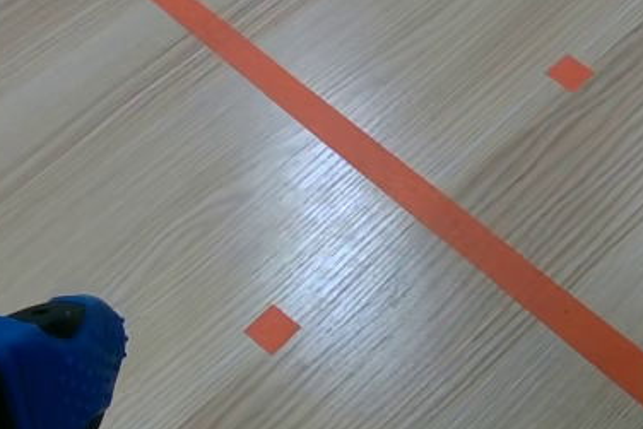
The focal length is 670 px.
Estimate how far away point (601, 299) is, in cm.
30.8
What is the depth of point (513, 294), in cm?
31.5
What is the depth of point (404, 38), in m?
0.384
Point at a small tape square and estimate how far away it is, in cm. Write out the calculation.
Location: (272, 329)
Opposite edges: (257, 344), (286, 315)
Span in pixels = √((286 - 257)² + (344 - 315)²) = 41 px
Actual span ≈ 2.0 cm
Distance from the camera = focal length · actual span / span in pixels = 670 · 2.0 / 41 = 32.7 cm
